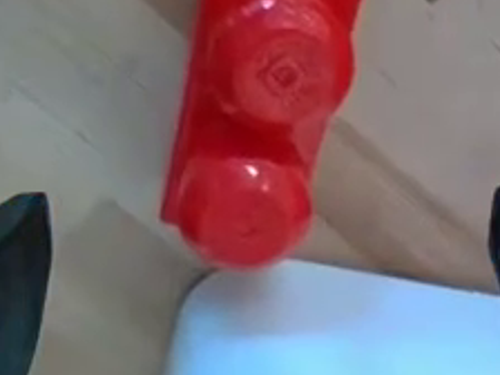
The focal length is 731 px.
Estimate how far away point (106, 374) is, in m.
0.205
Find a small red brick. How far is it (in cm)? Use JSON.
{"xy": [266, 99], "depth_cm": 13.6}
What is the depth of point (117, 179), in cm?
18.0
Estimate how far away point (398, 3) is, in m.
0.163
